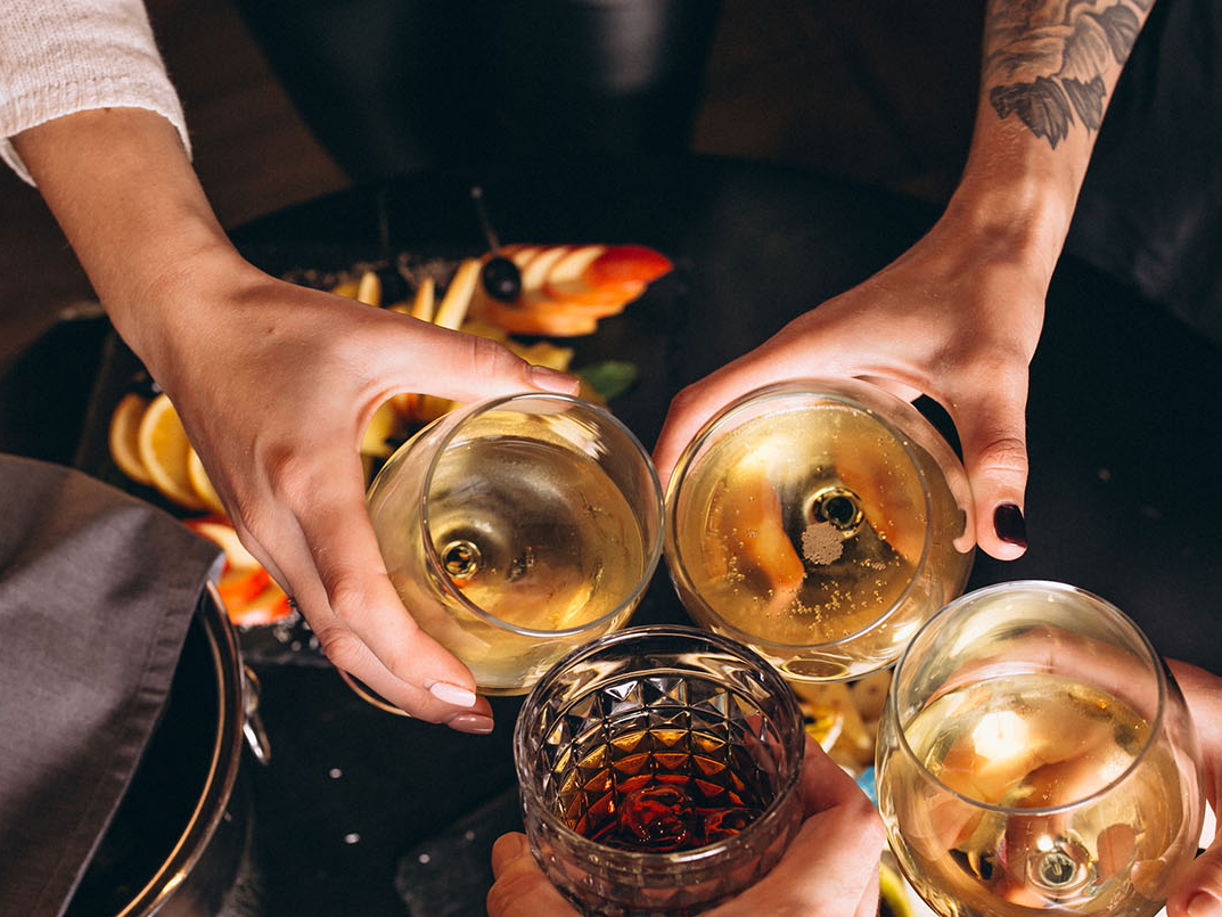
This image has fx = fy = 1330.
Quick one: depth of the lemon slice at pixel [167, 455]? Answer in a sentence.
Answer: The camera is separated from the lemon slice at pixel [167, 455] by 557 millimeters.
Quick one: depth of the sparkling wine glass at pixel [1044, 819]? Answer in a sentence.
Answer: The camera is separated from the sparkling wine glass at pixel [1044, 819] by 338 millimeters.
